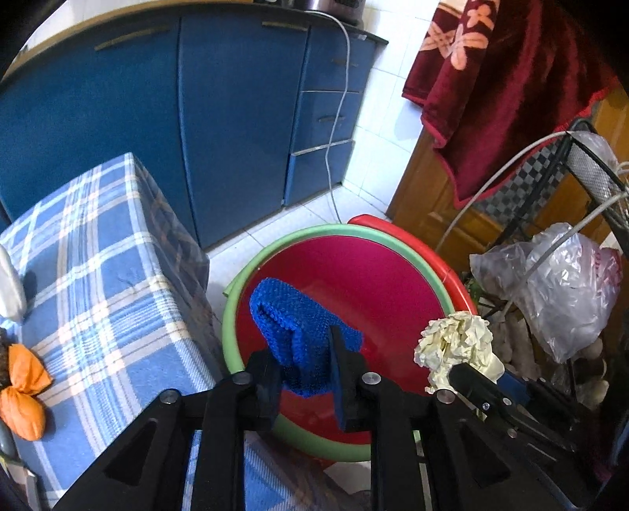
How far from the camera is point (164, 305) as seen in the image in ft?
0.414

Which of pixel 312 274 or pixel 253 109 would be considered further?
pixel 253 109

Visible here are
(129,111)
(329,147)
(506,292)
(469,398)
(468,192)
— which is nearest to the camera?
(469,398)

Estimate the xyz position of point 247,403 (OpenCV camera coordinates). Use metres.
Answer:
(-0.021, 0.045, 0.070)

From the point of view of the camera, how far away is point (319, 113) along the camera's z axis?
728 mm

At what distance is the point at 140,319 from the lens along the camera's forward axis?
0.384 feet

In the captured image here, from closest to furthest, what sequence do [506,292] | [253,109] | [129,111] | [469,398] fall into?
[469,398]
[506,292]
[129,111]
[253,109]

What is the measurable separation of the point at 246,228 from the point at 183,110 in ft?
1.803

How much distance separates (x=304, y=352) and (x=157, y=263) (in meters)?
0.122

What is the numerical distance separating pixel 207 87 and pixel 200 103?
0.041 meters

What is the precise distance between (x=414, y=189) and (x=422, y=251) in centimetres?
65.7

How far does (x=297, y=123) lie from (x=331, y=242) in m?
0.610

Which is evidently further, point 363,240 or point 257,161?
point 257,161

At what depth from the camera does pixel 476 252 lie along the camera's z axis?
77.6 centimetres

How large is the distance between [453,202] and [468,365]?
808mm

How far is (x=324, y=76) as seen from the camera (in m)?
0.607

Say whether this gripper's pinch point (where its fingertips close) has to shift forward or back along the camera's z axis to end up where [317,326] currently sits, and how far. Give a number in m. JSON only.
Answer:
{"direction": "back", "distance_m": 0.025}

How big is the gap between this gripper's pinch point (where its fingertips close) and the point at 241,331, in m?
0.093

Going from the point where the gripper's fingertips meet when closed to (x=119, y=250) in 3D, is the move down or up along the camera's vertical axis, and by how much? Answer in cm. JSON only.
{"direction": "up", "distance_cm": 4.8}

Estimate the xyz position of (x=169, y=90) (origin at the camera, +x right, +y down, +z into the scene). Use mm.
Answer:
(-291, -371, 341)

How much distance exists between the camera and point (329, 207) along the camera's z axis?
42.49 inches

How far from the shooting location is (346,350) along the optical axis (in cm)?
9.6

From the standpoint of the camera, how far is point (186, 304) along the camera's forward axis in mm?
172

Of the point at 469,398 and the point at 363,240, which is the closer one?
the point at 469,398

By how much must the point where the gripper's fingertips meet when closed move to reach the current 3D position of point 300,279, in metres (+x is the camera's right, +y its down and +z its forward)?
(-0.011, -0.022, 0.172)

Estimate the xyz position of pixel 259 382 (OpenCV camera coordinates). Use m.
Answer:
(-0.018, 0.040, 0.078)

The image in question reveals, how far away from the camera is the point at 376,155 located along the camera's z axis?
38.39 inches
